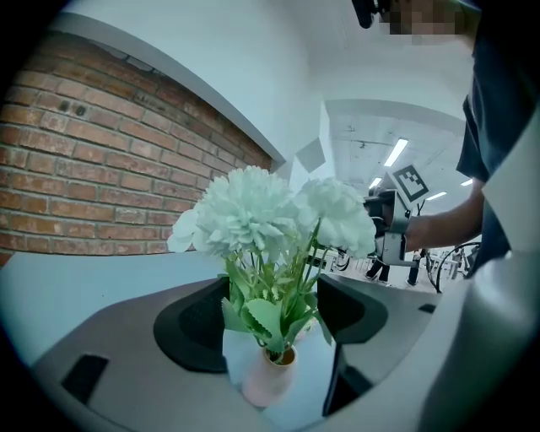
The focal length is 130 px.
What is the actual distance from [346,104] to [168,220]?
1.60m

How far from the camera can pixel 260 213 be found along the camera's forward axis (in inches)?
2.75

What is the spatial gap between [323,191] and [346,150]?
3.83m

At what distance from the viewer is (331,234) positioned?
0.07m

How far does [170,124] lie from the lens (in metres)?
0.35

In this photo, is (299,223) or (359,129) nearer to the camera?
(299,223)

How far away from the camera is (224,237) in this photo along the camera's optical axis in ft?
0.22

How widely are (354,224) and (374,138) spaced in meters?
3.46

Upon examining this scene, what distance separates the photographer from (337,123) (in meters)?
2.10

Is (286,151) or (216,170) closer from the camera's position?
(216,170)

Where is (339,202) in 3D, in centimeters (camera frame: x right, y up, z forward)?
(4.0, 0.7, 6.9)

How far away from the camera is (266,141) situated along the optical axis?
0.69 m

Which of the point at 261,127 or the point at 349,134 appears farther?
the point at 349,134

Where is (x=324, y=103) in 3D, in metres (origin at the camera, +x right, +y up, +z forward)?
(0.480, 1.011, 0.900)

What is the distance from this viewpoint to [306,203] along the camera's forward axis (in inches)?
2.91

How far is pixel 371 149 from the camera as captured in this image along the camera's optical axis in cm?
250.5

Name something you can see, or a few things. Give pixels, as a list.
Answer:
- pink vase (268, 380)
